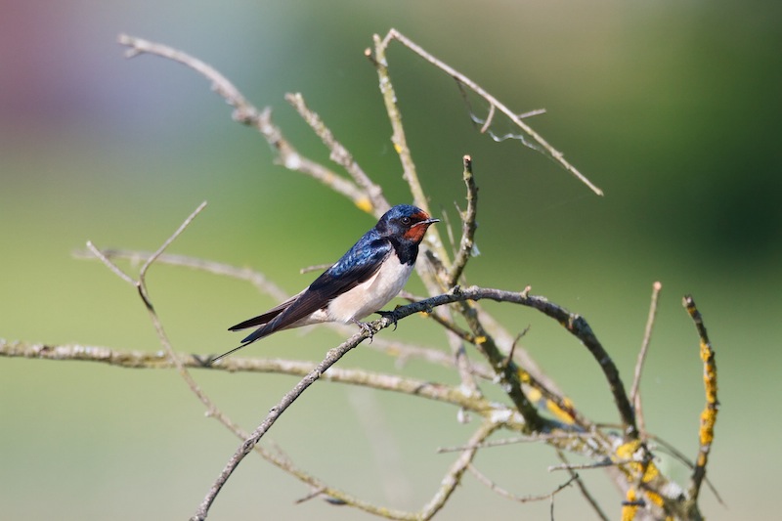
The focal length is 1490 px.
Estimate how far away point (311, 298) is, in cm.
90.1
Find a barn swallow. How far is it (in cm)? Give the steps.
Location: (351, 279)
Endpoints: (210, 363), (437, 220)
Size in pixels = √((437 − 210)² + (363 − 220)²) = 268 px
Real size ≈ 16.5 cm
Depth = focal length × real size ÷ size in pixels = 1490 × 16.5 ÷ 268 = 91.7 cm
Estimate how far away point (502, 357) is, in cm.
89.1
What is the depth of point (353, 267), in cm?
92.2
